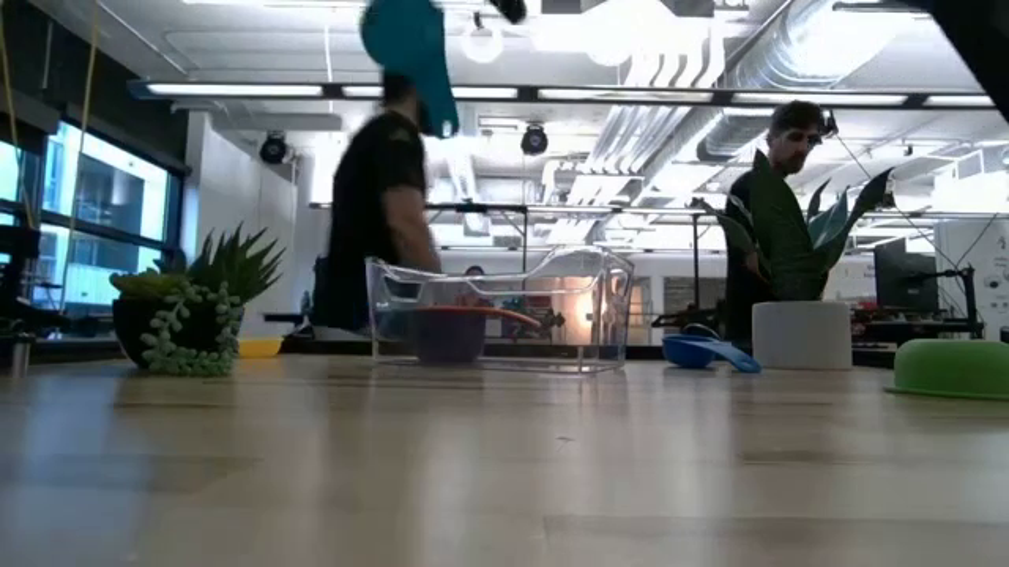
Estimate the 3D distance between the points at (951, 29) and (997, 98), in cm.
6.5
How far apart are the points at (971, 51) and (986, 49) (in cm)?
1.1
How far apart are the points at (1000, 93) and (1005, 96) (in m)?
0.004
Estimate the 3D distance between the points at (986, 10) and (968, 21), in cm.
1.4
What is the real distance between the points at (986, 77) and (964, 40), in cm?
3.4
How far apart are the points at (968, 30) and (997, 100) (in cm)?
5.8
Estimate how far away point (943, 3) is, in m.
0.40
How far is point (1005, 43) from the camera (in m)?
0.38
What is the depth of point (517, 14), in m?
0.52
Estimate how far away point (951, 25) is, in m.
0.41
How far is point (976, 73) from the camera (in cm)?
40.6
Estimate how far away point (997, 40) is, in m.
0.38
